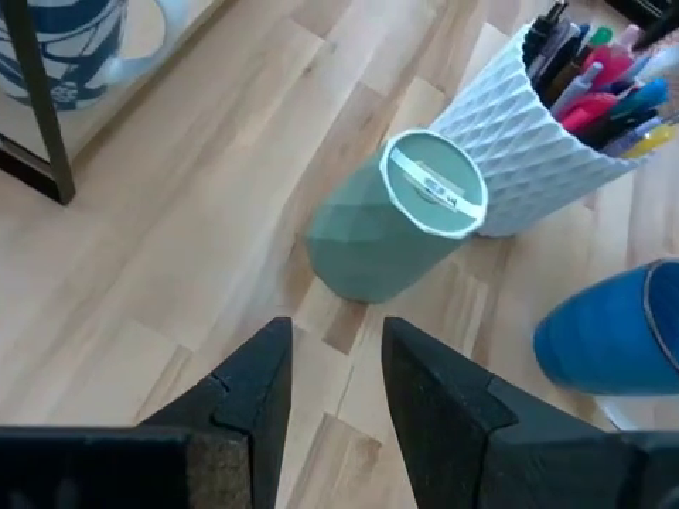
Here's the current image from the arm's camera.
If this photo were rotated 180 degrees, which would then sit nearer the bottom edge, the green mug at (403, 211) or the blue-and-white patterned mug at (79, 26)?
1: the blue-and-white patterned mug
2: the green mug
1: the blue-and-white patterned mug

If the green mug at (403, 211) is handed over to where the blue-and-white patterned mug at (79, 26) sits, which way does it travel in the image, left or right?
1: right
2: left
2: left

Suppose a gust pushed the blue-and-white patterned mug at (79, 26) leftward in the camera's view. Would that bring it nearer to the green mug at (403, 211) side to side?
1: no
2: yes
1: no

